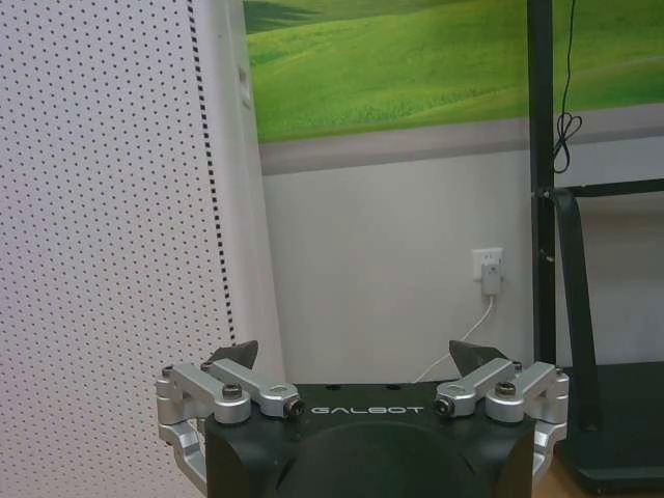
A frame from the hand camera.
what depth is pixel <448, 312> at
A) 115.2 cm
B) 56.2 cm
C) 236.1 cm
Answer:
A
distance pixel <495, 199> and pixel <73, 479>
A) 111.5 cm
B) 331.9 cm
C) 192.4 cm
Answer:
A
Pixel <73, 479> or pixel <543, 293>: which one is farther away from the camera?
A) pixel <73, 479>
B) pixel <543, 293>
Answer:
B
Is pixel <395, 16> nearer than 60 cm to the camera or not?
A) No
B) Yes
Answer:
A
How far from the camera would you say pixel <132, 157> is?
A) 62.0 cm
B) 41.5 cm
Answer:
A
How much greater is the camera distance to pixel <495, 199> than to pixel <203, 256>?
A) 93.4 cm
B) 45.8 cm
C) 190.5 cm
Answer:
B
